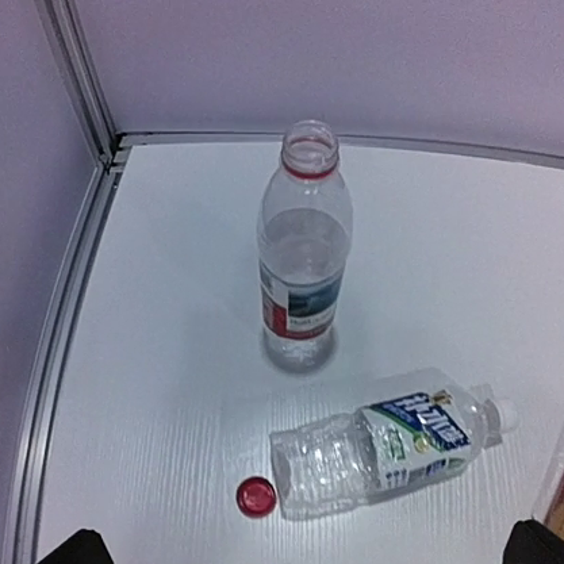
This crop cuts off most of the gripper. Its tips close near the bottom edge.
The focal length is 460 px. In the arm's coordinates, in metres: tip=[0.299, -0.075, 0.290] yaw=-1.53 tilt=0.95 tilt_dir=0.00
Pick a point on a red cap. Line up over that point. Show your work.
Red cap: pixel (256, 497)
Going straight down, the gripper lands at: (270, 546)
Gap right in the image ~ -0.012 m
Gap up in the image ~ 0.042 m
Image right, in the arm's axes = (cos(yaw), sin(yaw)) = (cos(-1.53), sin(-1.53)) = (0.041, -0.999)
Image up, in the arm's axes = (-sin(yaw), cos(yaw)) = (0.999, 0.041)
Move = gap right * image right + gap up * image up = -0.012 * (0.041, -0.999) + 0.042 * (0.999, 0.041) = (0.041, 0.014) m
Target = tip + move = (0.299, -0.075) + (0.041, 0.014) = (0.340, -0.061) m
Distance to move = sqrt(0.041**2 + 0.014**2) = 0.043 m
Lined up already (within 0.02 m)? 0.043 >= 0.02, so no
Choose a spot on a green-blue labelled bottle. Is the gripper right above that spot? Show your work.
Green-blue labelled bottle: pixel (387, 445)
Going straight down, the gripper lands at: (270, 546)
Gap right in the image ~ 0.080 m
Gap up in the image ~ 0.070 m
Image right, in the arm's axes = (cos(yaw), sin(yaw)) = (cos(-1.53), sin(-1.53)) = (0.041, -0.999)
Image up, in the arm's axes = (-sin(yaw), cos(yaw)) = (0.999, 0.041)
Move = gap right * image right + gap up * image up = 0.080 * (0.041, -0.999) + 0.070 * (0.999, 0.041) = (0.073, -0.077) m
Target = tip + move = (0.299, -0.075) + (0.073, -0.077) = (0.372, -0.152) m
Distance to move = sqrt(0.073**2 + (-0.077)**2) = 0.106 m
Lined up (within 0.02 m)? 0.106 >= 0.02, so no
